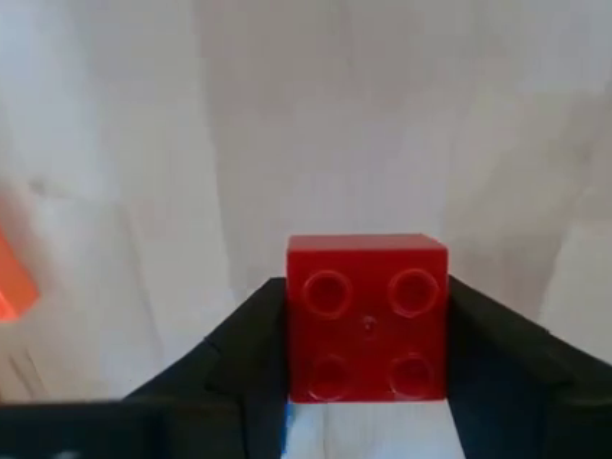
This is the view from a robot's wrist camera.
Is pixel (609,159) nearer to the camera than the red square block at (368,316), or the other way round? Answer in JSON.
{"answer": "red square block at (368,316)"}

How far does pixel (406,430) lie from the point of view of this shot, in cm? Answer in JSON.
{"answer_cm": 26.1}

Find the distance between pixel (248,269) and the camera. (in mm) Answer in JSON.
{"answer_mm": 221}

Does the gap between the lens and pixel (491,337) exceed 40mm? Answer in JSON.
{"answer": true}

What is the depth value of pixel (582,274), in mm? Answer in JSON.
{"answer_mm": 187}

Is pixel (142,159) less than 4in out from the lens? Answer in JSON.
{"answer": false}

